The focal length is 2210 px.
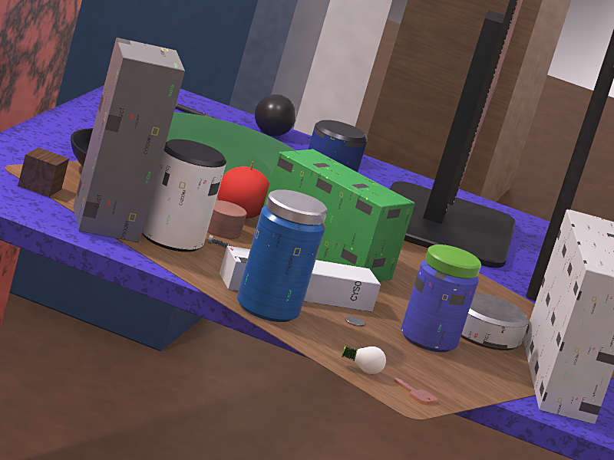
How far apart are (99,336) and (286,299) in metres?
1.759

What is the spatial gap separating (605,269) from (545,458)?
1851 mm

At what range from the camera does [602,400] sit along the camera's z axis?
232.3 cm

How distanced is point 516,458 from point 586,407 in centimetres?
175.1

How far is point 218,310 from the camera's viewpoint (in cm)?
238.5

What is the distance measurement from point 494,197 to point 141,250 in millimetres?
3108

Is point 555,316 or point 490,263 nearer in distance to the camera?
point 555,316

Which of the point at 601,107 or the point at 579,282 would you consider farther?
the point at 601,107

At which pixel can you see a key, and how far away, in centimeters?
(417, 394), 226.6 centimeters

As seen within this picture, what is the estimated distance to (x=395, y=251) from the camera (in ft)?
8.417

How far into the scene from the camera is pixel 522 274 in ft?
8.984

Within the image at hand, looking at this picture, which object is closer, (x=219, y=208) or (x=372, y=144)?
(x=219, y=208)

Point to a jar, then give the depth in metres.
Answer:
(441, 298), 2.377 metres

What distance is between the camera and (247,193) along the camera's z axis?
2.610 metres

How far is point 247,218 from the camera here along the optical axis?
8.646 feet

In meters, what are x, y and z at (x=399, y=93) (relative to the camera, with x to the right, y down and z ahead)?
(0.219, -0.323, 5.248)

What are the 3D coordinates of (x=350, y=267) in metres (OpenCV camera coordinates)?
(0.049, 0.043, 2.478)

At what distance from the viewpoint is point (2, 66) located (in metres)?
2.927

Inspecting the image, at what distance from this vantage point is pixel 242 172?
103.25 inches
